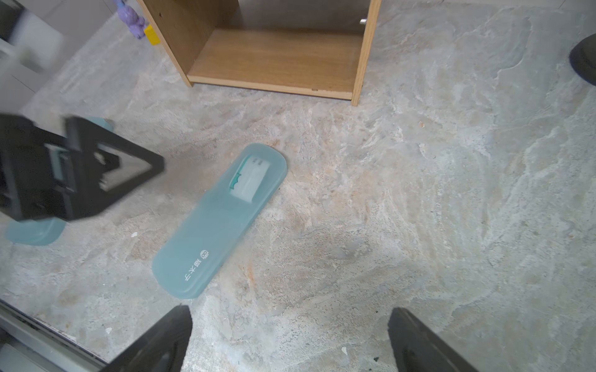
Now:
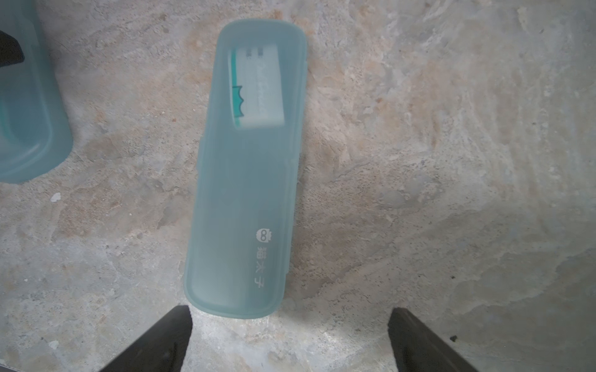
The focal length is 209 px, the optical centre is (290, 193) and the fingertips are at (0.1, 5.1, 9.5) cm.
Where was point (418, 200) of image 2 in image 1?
[354, 255]
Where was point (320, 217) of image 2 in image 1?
[289, 260]
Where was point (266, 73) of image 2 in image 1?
[256, 174]
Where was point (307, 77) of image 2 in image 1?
[288, 176]
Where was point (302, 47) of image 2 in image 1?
[283, 163]
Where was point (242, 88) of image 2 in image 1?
[240, 175]
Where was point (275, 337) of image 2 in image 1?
[250, 342]
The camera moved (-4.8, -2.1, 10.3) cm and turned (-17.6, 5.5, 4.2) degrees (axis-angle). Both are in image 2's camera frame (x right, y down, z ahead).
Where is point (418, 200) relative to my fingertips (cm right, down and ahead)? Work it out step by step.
Same point in image 1: (354, 255)
Lens distortion: small
Corrected for the turn = (354, 255) rotated by (17.6, -5.5, -4.2) degrees = (332, 185)
Shift in x = 332 - 418 = -86 px
Pixels from centre = 332 - 290 = 42 px
Depth = (focal length * move right - pixels from centre * move ahead) / shift = (209 * (-4.8) - 42 * 10.3) / (-86) = (-1003.2 - 432.6) / (-86) = -1435.8 / (-86) = 16.7 cm
Right of the camera = (x - centre x) * depth / focal length = (418 - 290) * 16.7 / 209 = 10.2 cm
Down from the camera = (y - centre y) * depth / focal length = (200 - 193) * 16.7 / 209 = 0.6 cm
From the fingertips = (right, down, depth) - fingertips = (10.2, 0.6, 16.7) - (0.1, 5.1, 9.5) = (10.1, -4.5, 7.2) cm
Is that point where the fingertips would close? no
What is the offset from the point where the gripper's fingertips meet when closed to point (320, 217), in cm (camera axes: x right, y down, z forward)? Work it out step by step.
Same point in image 1: (289, 260)
Lens distortion: small
Corrected for the turn = (289, 260) rotated by (17.6, -5.5, -4.2) degrees = (272, 194)
Shift in x = 272 - 320 = -48 px
Pixels from centre = 272 - 290 = -18 px
Depth = (focal length * move right - pixels from centre * move ahead) / shift = (209 * (-4.8) - (-18) * 10.3) / (-48) = (-1003.2 - (-185.4)) / (-48) = -817.8 / (-48) = 17.0 cm
Right of the camera: about 2.4 cm
Down from the camera: about 1.8 cm
From the fingertips = (right, down, depth) - fingertips = (2.4, 1.8, 17.0) - (0.1, 5.1, 9.5) = (2.3, -3.3, 7.5) cm
Is that point where the fingertips would close? no
